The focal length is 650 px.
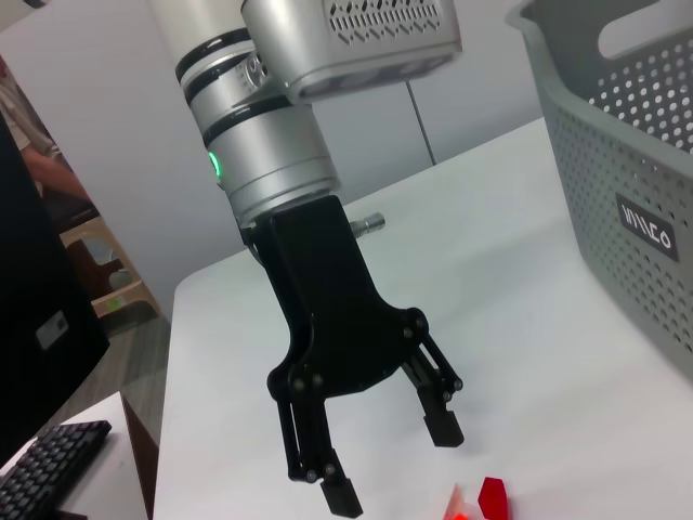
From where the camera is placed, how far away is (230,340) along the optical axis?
61.0 centimetres

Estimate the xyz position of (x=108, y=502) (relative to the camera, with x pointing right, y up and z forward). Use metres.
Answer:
(-0.297, -0.290, 0.805)

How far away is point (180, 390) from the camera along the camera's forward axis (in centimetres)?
57.1

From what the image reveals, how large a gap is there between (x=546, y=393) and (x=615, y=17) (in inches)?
10.48

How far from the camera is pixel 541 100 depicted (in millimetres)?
428

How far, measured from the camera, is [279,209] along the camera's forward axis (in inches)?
12.19

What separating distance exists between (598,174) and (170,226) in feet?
1.842

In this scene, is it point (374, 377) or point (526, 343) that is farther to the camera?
point (526, 343)

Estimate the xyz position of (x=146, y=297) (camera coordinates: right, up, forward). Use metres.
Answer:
(-0.751, -0.124, 2.399)

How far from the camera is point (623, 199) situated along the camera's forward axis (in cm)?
35.7

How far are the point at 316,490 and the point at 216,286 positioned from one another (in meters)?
0.350

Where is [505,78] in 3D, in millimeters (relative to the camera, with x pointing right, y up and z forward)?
(179, 218, 780)

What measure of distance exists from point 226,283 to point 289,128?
424mm

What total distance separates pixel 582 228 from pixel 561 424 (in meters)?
0.144

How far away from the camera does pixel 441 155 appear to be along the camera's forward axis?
0.810 m

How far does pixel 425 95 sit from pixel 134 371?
166.4 cm

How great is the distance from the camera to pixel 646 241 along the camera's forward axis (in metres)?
0.348

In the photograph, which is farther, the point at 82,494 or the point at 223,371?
the point at 82,494

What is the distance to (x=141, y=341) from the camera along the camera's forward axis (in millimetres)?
2284

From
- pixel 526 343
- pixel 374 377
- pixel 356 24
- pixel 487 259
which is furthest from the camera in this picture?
pixel 487 259

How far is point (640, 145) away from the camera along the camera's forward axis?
0.301 meters

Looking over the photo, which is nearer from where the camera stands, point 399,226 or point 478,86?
point 399,226

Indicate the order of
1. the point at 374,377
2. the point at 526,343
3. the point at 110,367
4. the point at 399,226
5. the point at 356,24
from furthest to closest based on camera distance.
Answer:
1. the point at 110,367
2. the point at 399,226
3. the point at 526,343
4. the point at 374,377
5. the point at 356,24
